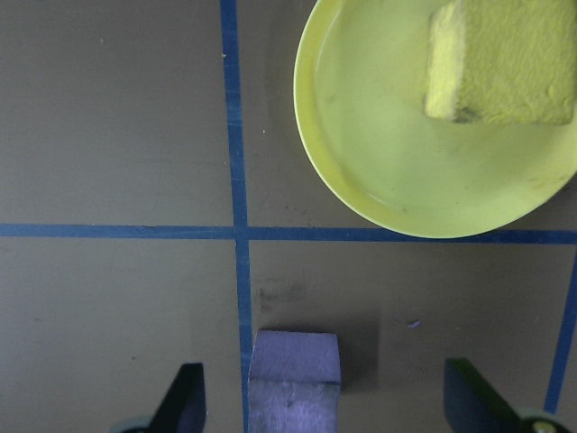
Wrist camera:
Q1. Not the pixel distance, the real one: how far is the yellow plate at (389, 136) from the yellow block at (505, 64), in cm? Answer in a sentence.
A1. I'd say 8.3 cm.

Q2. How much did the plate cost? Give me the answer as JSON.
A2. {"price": null, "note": "can't tell from the photo"}

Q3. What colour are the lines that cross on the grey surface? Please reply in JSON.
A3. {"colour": "blue"}

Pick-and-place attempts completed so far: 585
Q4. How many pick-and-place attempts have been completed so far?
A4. 585 attempts

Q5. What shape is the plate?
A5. The plate is round.

